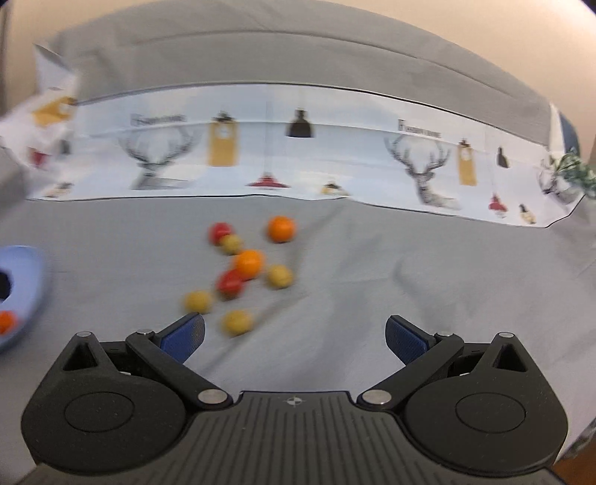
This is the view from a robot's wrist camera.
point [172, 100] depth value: 50 cm
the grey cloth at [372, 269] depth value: 36 cm
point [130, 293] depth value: 28 cm
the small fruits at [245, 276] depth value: 32 cm
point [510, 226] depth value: 56 cm
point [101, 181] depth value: 49 cm
